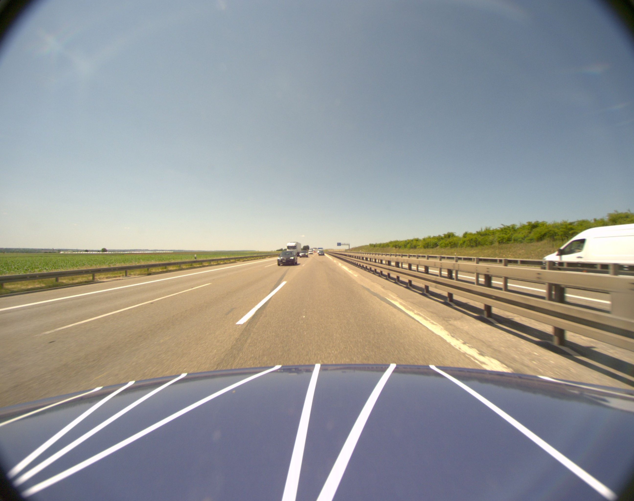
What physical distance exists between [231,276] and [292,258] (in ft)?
27.7

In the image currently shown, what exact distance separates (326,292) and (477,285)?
581cm

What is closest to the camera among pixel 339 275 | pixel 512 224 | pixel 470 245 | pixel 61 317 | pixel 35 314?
pixel 61 317

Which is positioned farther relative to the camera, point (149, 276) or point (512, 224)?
point (512, 224)

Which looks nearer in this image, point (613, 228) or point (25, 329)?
point (25, 329)

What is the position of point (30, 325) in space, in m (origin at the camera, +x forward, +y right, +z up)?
(5.52, -7.14, -1.80)

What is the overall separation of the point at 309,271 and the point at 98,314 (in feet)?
39.1

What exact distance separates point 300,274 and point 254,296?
714cm

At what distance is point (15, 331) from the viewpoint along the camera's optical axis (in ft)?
16.8

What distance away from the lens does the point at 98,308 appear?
7.06 meters

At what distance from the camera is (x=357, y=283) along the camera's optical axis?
1064 centimetres

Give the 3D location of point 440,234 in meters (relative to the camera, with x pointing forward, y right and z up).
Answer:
(60.64, 33.24, 4.99)

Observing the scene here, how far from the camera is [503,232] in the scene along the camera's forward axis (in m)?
39.4

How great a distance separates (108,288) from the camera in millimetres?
11267

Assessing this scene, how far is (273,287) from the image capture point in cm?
1035

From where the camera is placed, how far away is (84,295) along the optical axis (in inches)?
371

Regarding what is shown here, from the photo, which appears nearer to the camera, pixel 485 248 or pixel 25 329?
pixel 25 329

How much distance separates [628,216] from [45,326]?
44.9m

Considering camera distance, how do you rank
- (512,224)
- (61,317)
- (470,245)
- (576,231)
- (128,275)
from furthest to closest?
(470,245)
(512,224)
(576,231)
(128,275)
(61,317)

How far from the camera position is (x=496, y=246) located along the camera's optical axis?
3834 cm

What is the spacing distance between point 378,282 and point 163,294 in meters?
9.55

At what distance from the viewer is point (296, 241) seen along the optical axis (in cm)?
6136

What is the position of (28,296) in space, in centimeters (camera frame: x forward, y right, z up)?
(961, -1253, -188)
